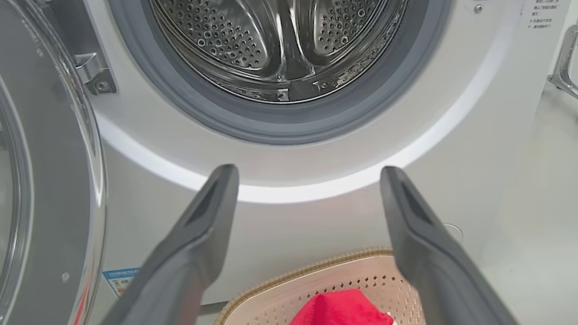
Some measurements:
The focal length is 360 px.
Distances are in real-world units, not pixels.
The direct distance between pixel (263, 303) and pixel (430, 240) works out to 0.398 meters.
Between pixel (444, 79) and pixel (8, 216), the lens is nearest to pixel (8, 216).
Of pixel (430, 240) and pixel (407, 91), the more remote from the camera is pixel (407, 91).
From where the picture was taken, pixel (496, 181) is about 0.457 meters away.
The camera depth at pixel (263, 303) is 0.436 meters.
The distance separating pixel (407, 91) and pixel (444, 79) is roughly 0.044 meters.
